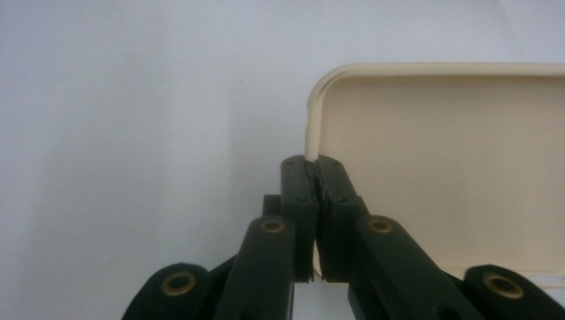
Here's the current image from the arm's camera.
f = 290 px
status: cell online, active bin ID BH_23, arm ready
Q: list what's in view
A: A black gripper with brass-colored rings at its joints, a shallow beige tray-like object, and a plain whitish surface.
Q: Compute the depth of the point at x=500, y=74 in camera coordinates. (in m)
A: 0.109
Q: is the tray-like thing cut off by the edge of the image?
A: Yes, on the right side.
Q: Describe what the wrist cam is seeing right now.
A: A dark gripper comes in from the bottom of the frame with its fingertips together at the left rim of a shallow beige tray-like object. The tray has rounded corners and runs off the right side of the image. The surface around it is plain and whitish.
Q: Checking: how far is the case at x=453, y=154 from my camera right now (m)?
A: 0.132
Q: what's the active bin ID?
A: BH_23
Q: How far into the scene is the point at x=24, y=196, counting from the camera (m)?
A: 0.132
